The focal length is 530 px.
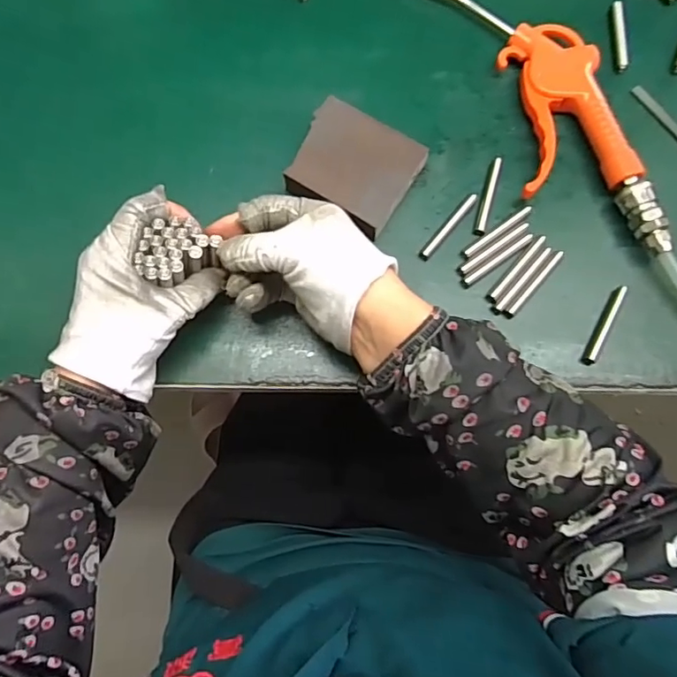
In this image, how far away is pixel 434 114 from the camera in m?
0.39

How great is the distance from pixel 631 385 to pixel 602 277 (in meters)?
0.08

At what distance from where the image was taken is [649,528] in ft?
0.84

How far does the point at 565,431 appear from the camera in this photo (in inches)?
10.96

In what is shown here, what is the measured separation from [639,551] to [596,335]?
0.15 meters

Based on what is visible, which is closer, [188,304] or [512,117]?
[188,304]

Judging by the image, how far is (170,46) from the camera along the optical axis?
16.09 inches

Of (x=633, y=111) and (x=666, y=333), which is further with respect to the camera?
(x=633, y=111)

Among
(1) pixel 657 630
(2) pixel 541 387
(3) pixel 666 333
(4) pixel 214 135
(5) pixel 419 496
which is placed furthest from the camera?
(5) pixel 419 496

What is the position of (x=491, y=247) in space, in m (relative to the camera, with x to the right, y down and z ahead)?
(0.105, -0.062, 0.364)

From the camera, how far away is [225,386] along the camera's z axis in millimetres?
357

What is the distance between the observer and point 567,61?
1.262 ft

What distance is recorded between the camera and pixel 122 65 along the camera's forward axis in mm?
407

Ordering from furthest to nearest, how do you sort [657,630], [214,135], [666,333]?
[214,135], [666,333], [657,630]

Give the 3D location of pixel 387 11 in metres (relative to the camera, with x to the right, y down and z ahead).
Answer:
(0.038, -0.255, 0.414)

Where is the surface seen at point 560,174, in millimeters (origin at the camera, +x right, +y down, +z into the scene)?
(161, -119, 384)

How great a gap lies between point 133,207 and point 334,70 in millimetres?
193

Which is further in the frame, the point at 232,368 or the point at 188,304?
the point at 232,368

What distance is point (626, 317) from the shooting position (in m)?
0.35

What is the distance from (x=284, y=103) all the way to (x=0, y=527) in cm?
32.7

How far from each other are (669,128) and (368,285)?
281mm

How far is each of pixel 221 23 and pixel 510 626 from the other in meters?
0.45

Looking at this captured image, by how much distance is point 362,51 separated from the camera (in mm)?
404
